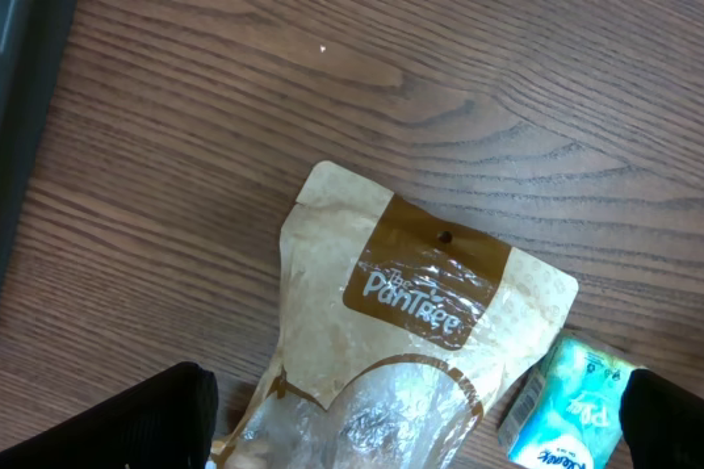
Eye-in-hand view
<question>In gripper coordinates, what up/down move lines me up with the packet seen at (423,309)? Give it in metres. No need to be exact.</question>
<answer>0.06 m down</answer>
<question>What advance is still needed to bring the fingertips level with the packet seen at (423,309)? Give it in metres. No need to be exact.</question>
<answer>0.11 m</answer>
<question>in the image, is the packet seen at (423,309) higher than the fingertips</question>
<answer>yes</answer>
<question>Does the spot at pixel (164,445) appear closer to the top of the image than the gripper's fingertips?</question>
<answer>no</answer>
